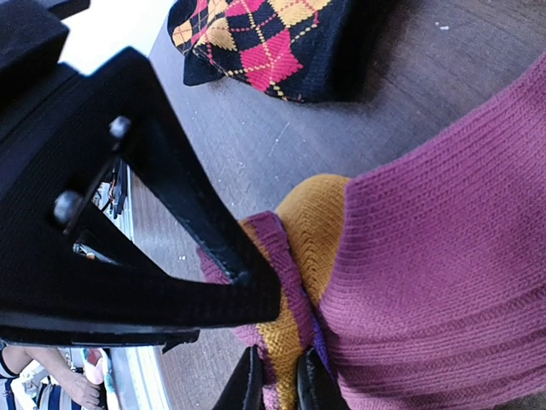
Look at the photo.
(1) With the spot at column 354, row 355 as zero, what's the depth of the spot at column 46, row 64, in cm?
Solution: Something like -3.9 cm.
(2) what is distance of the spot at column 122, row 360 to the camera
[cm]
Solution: Close to 36.0 cm.
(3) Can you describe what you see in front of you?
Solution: My black gripper is at a purple-magenta sock with mustard-yellow parts, lying on a dark wood-grain surface. A black sock with a pink and yellow argyle pattern lies further back. Someone's bare foot can be seen near the lower left corner.
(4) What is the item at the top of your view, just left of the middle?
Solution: It is a black sock with a pink and yellow argyle pattern.
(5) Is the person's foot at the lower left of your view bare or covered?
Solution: The foot is bare.
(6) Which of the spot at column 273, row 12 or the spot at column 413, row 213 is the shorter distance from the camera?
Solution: The spot at column 413, row 213, it seems.
